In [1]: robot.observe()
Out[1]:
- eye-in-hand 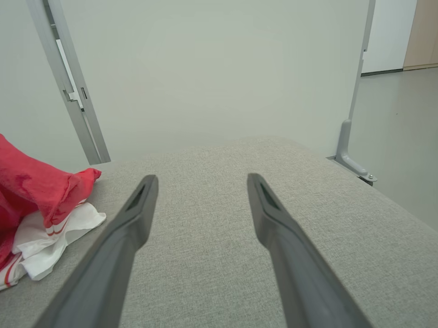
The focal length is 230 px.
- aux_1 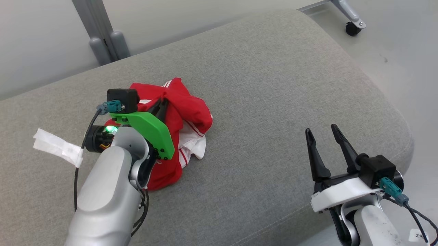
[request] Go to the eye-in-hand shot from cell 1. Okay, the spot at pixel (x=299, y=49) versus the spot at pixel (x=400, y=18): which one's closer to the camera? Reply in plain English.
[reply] Checking the spot at pixel (x=299, y=49) against the spot at pixel (x=400, y=18), the one with less depth is the spot at pixel (x=299, y=49).
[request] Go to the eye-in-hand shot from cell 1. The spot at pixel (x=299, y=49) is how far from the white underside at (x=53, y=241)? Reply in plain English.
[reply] The straight-line distance between the white underside at (x=53, y=241) and the spot at pixel (x=299, y=49) is 876 mm.
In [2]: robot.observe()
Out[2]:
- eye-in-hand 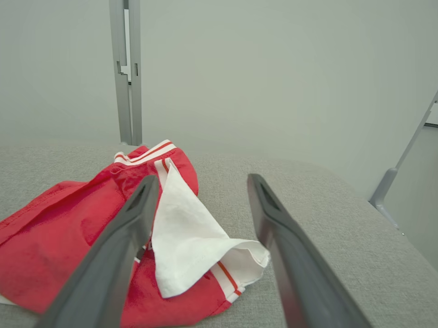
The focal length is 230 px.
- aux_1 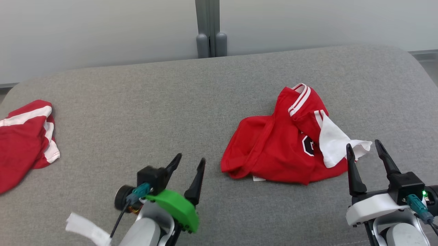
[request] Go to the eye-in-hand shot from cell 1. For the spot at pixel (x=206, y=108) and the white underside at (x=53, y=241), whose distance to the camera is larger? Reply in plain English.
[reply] Between the white underside at (x=53, y=241) and the spot at pixel (x=206, y=108), the one that lies farther from the camera is the spot at pixel (x=206, y=108).
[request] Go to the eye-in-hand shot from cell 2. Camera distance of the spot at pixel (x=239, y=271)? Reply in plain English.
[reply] Along the camera's viewing axis, the spot at pixel (x=239, y=271) is 216 mm out.
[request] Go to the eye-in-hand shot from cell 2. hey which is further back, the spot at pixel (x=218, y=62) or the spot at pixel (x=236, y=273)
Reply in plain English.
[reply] Seen from the camera, of the spot at pixel (x=218, y=62) and the spot at pixel (x=236, y=273) the further one is the spot at pixel (x=218, y=62).
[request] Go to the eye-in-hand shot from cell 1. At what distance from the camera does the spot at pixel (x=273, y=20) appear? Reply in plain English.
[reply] From the lens, the spot at pixel (x=273, y=20) is about 729 mm away.
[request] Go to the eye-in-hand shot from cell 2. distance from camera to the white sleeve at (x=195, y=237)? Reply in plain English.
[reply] Measured from the camera, the white sleeve at (x=195, y=237) is 204 mm away.
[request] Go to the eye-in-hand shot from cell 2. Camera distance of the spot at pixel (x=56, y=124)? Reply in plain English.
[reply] The depth of the spot at pixel (x=56, y=124) is 704 mm.
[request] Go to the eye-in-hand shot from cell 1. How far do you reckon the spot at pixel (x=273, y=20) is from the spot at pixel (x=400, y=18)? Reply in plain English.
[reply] The spot at pixel (x=273, y=20) and the spot at pixel (x=400, y=18) sit about 3462 mm from each other.
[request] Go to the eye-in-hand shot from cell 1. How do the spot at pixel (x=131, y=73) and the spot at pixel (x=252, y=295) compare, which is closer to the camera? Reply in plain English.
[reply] Between the spot at pixel (x=252, y=295) and the spot at pixel (x=131, y=73), the nearer to the camera turns out to be the spot at pixel (x=252, y=295).
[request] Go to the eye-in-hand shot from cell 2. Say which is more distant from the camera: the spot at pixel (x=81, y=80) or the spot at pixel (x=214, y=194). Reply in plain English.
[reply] Of the pair the spot at pixel (x=81, y=80) and the spot at pixel (x=214, y=194), the one farther out is the spot at pixel (x=81, y=80).
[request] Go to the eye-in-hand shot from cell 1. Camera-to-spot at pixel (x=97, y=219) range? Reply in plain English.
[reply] The range from the camera to the spot at pixel (x=97, y=219) is 292 mm.
